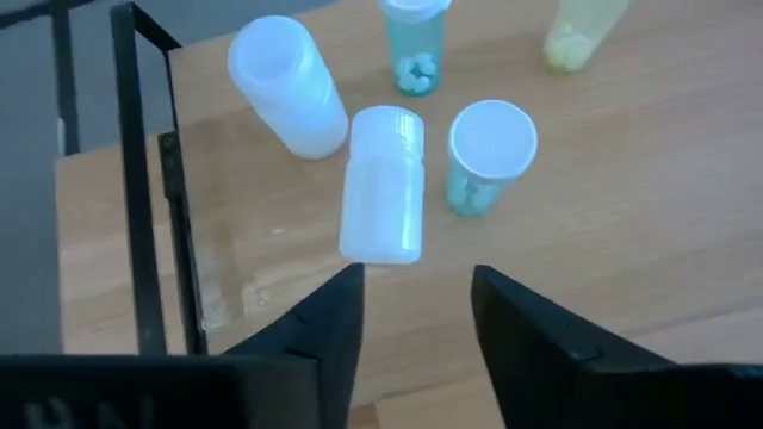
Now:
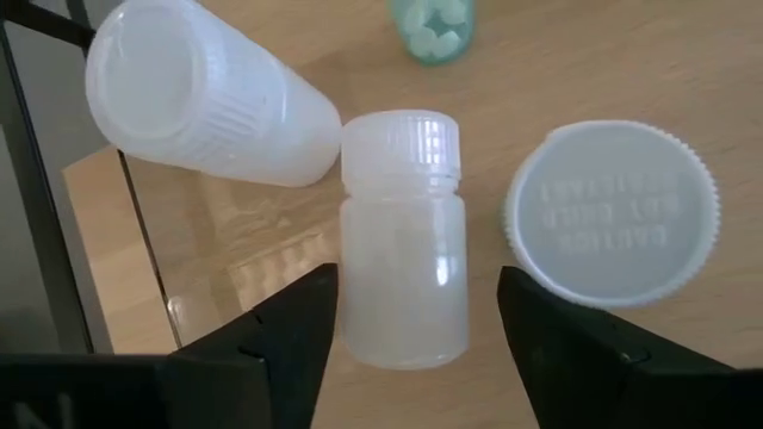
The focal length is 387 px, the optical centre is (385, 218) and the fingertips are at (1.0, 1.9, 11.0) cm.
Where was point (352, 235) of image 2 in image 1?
[351, 179]
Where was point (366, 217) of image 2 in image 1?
[364, 165]
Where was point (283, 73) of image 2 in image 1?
[328, 78]
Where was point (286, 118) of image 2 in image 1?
[325, 104]
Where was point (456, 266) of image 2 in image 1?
[416, 202]
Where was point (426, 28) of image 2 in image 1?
[410, 73]
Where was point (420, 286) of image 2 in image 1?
[395, 204]
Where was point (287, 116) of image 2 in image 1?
[326, 103]
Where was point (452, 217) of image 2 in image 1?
[417, 171]
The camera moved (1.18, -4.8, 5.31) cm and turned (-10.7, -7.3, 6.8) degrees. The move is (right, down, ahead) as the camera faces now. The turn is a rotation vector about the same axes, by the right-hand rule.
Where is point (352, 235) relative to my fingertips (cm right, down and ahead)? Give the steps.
In image 1: (351, 179)
Lens distortion: small
Corrected for the turn = (351, 179) rotated by (10.7, 7.3, -6.8) degrees = (391, 106)
Shift in y = 106 - 235 = -129 px
Pixels from centre = 106 - 218 = -112 px
Depth = (focal length * move down - pixels from centre * move ahead) / shift = (387 * (-4.8) - (-112) * 5.31) / (-129) = (-1857.6 - (-594.72)) / (-129) = -1262.88 / (-129) = 9.8 cm
Right of the camera = (x - centre x) * depth / focal length = (352 - 385) * 9.8 / 387 = -0.8 cm
Down from the camera = (y - centre y) * depth / focal length = (235 - 218) * 9.8 / 387 = 0.4 cm
Offset = (right, down, depth) - fingertips = (-0.8, 0.4, 9.8) - (1.0, 1.9, 11.0) = (-1.8, -1.5, -1.2) cm
If I closed now, would that point be between the fingertips? maybe
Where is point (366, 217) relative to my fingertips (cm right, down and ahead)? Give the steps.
In image 1: (364, 165)
Lens distortion: small
Corrected for the turn = (364, 165) rotated by (10.7, 7.3, -6.8) degrees = (403, 89)
Shift in y = 89 - 217 = -128 px
Pixels from centre = 89 - 218 = -129 px
Depth = (focal length * move down - pixels from centre * move ahead) / shift = (387 * (-4.8) - (-129) * 5.31) / (-128) = (-1857.6 - (-684.99)) / (-128) = -1172.61 / (-128) = 9.2 cm
Right of the camera = (x - centre x) * depth / focal length = (366 - 385) * 9.2 / 387 = -0.5 cm
Down from the camera = (y - centre y) * depth / focal length = (217 - 218) * 9.2 / 387 = 0.0 cm
Offset = (right, down, depth) - fingertips = (-0.5, 0.0, 9.2) - (1.0, 1.9, 11.0) = (-1.5, -1.9, -1.8) cm
If I closed now, would that point be between the fingertips? no
